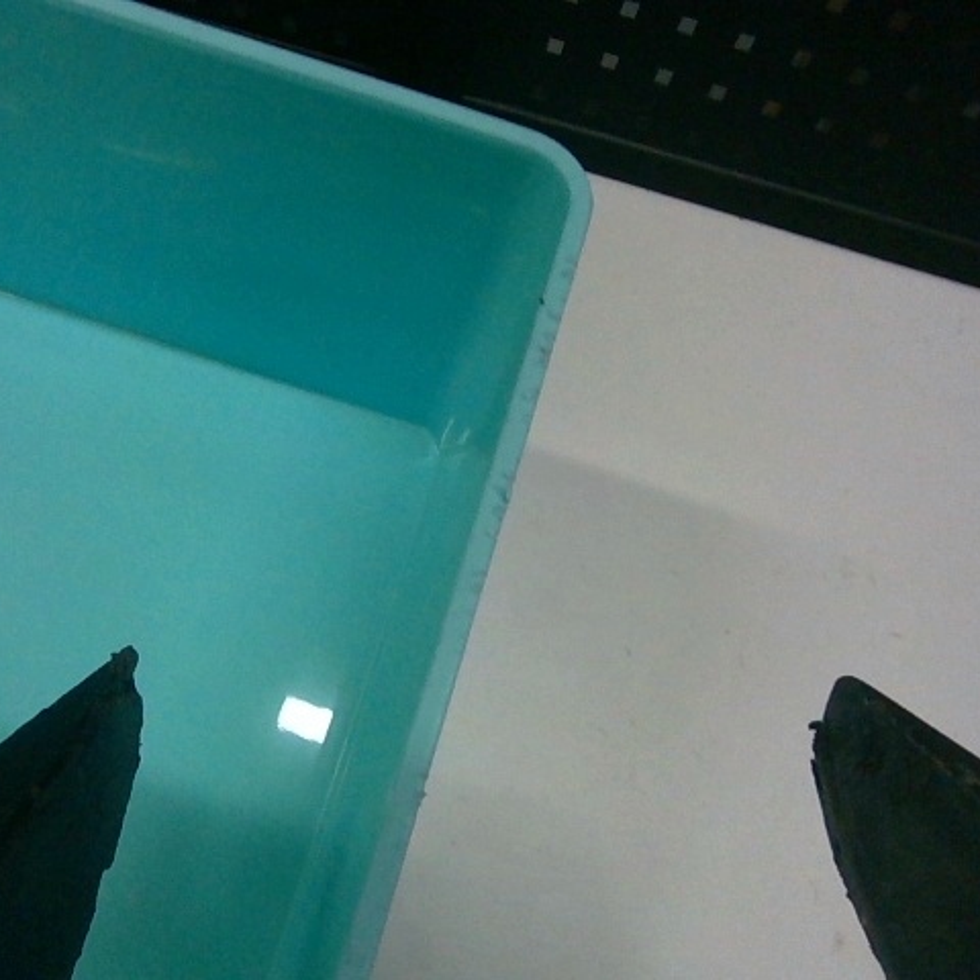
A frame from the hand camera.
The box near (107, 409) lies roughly 157 millimetres from the fingertips.
